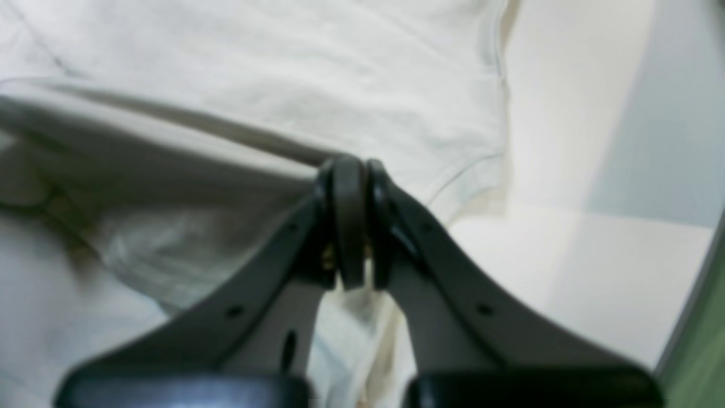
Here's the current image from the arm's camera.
| depth reading for the spot at (x=506, y=225) | 21.4 cm |
| closer to camera (the spot at (x=111, y=237) vs the spot at (x=656, y=249)) | the spot at (x=111, y=237) |
| closer one (the spot at (x=613, y=222), the spot at (x=83, y=313)) | the spot at (x=83, y=313) |
| the spot at (x=289, y=59) depth | 21.5 cm |
| distance between the spot at (x=111, y=237) and the spot at (x=613, y=222) | 32.7 cm |
| the spot at (x=83, y=313) ↔ the spot at (x=656, y=249) distance | 37.3 cm |
| distance from camera to the spot at (x=491, y=264) | 20.9 cm |
